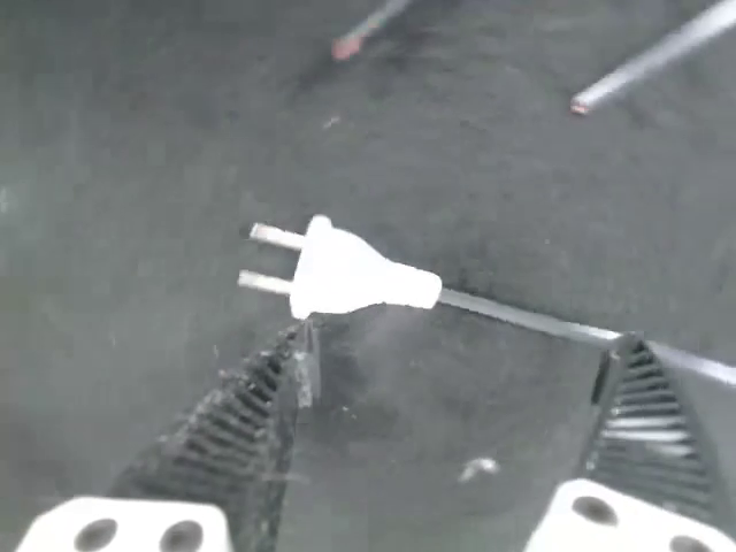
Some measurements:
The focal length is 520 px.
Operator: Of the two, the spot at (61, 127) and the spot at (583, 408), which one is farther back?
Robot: The spot at (583, 408)
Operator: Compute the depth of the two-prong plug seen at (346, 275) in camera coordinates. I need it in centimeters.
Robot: 14.2 centimetres
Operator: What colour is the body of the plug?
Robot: White
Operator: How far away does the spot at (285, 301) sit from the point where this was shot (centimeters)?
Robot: 14.5 centimetres
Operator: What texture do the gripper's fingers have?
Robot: They have a row of raised ridges running along them.
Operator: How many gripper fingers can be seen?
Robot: Two
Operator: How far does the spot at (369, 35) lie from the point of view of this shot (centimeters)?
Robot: 11.9 centimetres
